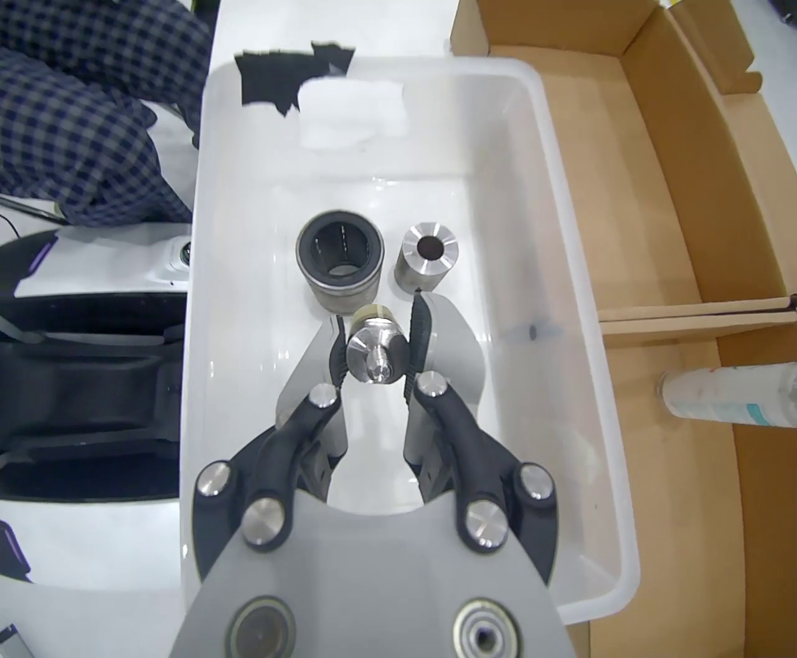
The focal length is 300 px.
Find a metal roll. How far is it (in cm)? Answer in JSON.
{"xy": [339, 247], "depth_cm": 20.0}
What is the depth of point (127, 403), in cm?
49.2
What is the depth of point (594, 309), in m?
0.14
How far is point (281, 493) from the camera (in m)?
0.06
